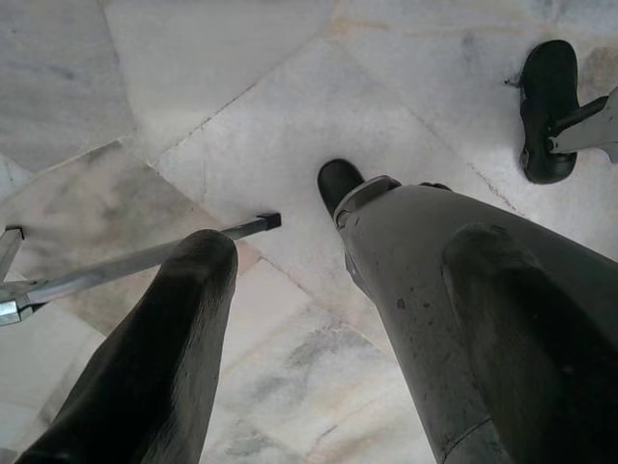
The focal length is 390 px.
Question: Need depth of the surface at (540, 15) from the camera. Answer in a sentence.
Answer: The surface at (540, 15) lies at roughly 19.8in from the camera.

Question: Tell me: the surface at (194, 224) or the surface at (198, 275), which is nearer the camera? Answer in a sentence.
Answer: Between the surface at (194, 224) and the surface at (198, 275), the one closer to the camera is the surface at (198, 275).

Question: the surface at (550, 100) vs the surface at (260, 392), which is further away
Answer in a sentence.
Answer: For the surface at (550, 100) versus the surface at (260, 392), the deeper object is the surface at (260, 392).

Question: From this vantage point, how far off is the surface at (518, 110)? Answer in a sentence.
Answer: From the viewpoint of this photo, the surface at (518, 110) is 21.3in away.

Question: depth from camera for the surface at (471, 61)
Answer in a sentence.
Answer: The camera sees the surface at (471, 61) at a depth of 20.7in.

